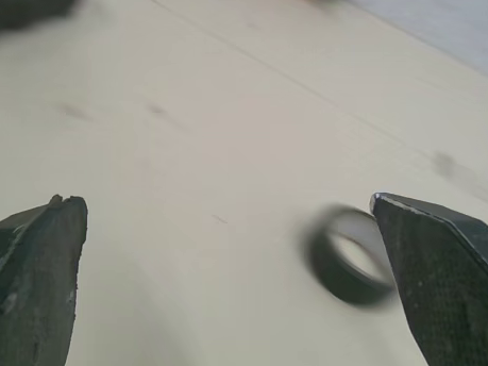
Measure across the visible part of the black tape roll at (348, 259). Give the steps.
True span ≈ 5.0 cm
Endpoints: (332, 211), (363, 305)
Apparent span = √((363 − 332)² + (305 − 211)²) = 99 px
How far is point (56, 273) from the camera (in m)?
0.078
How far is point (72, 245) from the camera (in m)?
0.090
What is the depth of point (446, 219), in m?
0.073
